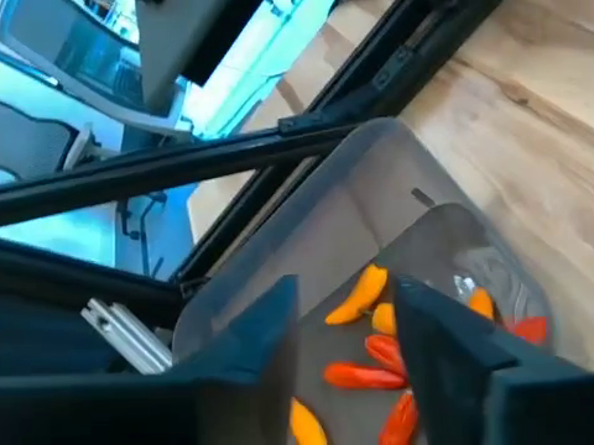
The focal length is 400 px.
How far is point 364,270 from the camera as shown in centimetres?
27.0

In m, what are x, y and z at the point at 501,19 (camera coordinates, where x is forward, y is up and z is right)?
(0.262, 0.137, 0.138)

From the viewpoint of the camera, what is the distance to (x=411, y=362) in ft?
0.29

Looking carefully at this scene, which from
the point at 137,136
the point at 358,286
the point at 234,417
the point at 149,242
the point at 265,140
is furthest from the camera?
the point at 149,242

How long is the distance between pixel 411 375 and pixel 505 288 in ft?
0.45

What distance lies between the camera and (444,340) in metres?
0.07

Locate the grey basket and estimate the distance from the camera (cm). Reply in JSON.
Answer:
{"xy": [327, 220], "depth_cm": 30.3}

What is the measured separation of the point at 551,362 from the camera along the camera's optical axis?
0.194ft

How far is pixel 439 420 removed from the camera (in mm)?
76

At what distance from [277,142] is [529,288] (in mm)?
180

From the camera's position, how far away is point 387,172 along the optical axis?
28.5cm

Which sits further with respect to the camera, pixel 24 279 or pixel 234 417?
pixel 24 279

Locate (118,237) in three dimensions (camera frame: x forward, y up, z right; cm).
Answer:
(302.1, -11.4, -131.6)

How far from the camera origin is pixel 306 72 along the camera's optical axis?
422 mm

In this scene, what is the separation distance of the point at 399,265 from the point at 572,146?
0.12 meters

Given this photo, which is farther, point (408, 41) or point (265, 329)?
point (408, 41)

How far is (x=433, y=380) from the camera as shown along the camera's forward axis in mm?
78

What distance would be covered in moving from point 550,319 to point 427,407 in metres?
0.13
